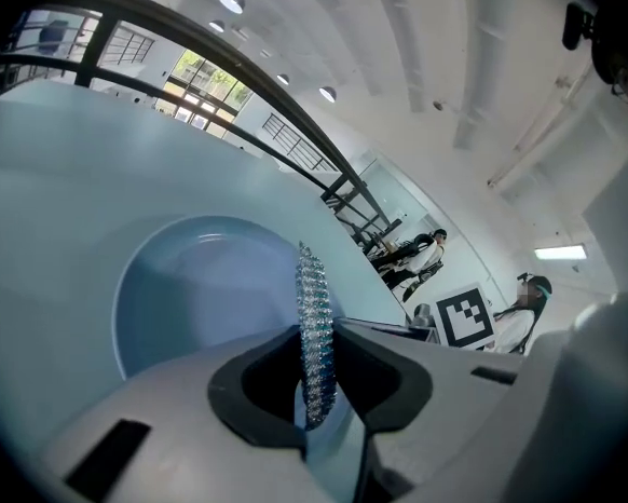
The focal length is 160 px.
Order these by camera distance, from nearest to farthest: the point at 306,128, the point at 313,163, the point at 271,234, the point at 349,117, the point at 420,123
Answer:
1. the point at 271,234
2. the point at 306,128
3. the point at 420,123
4. the point at 349,117
5. the point at 313,163

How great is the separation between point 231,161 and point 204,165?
12.6 centimetres

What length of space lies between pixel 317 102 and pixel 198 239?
6387 mm

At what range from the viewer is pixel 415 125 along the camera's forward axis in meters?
3.02

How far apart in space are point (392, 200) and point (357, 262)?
4868 mm

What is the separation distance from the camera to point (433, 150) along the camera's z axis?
295.1 centimetres

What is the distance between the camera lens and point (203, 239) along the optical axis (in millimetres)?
159

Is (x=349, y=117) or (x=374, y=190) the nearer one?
(x=349, y=117)

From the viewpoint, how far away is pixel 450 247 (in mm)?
3325

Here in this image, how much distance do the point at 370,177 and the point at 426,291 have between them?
3.82m

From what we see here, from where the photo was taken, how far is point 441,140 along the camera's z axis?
109.96 inches

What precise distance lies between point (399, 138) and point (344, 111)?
189.1cm

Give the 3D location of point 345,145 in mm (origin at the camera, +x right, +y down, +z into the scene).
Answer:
(931, -3101, 4195)

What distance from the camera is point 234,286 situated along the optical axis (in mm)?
173

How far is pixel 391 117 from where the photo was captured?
10.749 feet

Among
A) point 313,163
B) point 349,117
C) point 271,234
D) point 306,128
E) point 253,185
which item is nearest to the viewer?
point 271,234

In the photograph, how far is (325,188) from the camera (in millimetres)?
1175

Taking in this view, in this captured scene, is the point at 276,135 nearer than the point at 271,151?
No

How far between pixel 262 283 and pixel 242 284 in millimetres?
30

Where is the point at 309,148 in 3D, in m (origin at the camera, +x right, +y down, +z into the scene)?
(-0.158, -3.387, 4.805)

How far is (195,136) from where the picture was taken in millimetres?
328

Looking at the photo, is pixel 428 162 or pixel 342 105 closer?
pixel 428 162

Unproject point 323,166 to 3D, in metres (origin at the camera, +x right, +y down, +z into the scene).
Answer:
(0.283, -2.604, 4.650)
